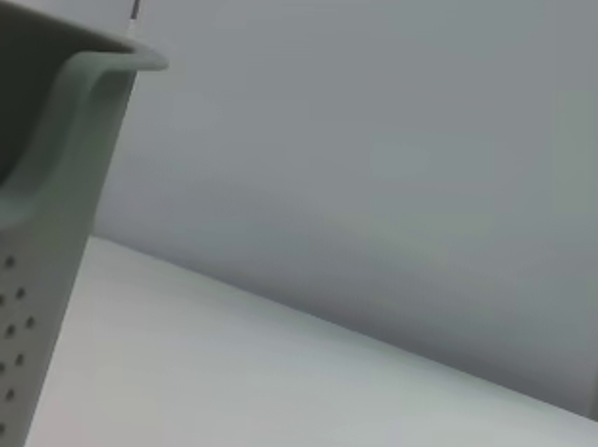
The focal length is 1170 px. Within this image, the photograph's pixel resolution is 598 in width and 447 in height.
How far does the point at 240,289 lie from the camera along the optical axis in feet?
2.817

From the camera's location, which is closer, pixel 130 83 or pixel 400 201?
pixel 130 83

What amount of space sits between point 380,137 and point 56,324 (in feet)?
1.672

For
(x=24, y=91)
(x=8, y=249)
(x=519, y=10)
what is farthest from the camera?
(x=519, y=10)

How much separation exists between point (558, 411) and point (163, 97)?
13.97 inches

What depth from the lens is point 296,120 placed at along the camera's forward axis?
0.833 m

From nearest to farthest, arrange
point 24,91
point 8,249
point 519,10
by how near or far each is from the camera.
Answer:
point 8,249 → point 24,91 → point 519,10

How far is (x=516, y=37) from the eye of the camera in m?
0.788

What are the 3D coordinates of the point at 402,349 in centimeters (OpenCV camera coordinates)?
(7.3, 9.0, 83.1)

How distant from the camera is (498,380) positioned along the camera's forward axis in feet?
2.689

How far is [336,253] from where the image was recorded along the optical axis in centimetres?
83.8

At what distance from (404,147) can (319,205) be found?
0.244 feet

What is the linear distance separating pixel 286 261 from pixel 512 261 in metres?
0.162

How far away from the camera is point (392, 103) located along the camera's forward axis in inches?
32.08

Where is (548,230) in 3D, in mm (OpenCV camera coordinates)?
(171, 5, 799)

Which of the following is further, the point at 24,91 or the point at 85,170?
the point at 24,91

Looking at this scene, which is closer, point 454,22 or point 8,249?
point 8,249

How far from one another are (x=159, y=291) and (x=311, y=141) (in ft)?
0.503

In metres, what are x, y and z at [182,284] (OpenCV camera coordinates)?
(-0.080, 0.042, 0.811)

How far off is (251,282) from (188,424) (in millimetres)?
280

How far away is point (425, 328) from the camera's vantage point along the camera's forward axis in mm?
829

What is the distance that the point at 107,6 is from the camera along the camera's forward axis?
826 millimetres

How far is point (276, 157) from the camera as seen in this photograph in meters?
0.840
